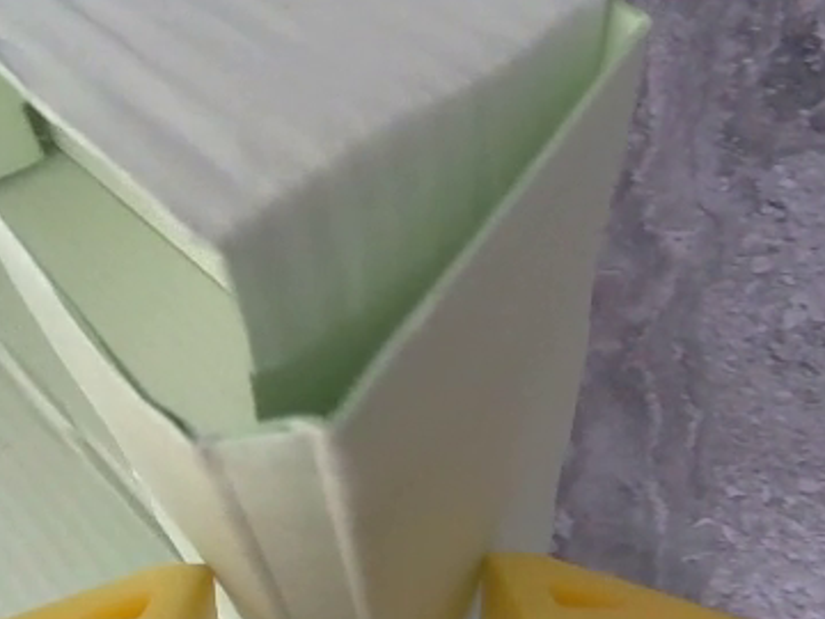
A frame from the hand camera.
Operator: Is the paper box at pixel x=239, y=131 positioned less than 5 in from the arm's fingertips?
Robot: Yes.
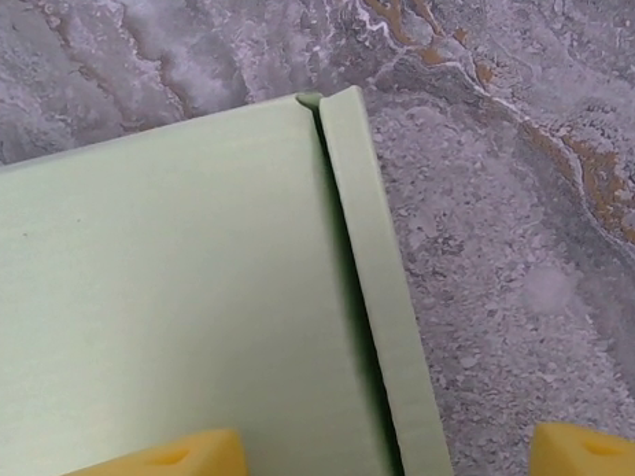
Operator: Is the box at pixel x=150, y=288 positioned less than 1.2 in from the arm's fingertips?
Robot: No.
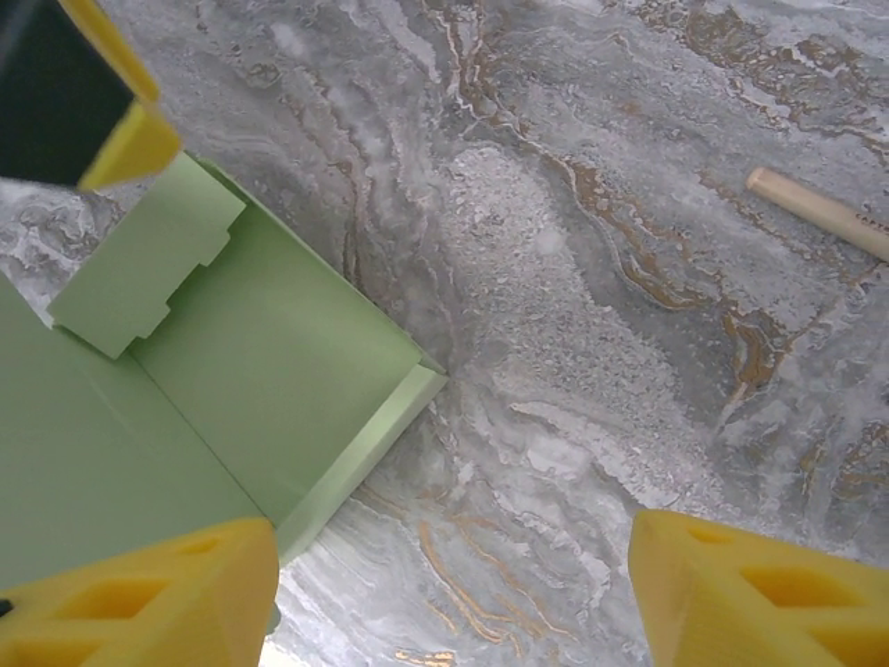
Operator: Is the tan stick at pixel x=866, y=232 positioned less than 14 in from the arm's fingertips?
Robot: Yes.
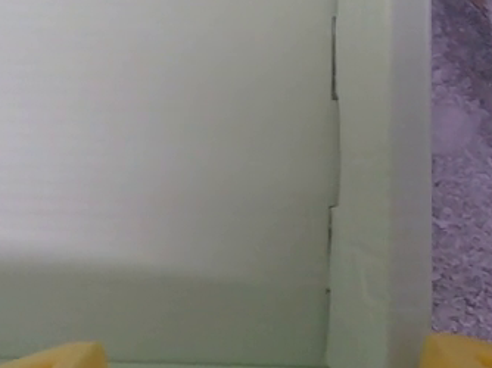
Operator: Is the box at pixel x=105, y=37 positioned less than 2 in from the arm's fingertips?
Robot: No.
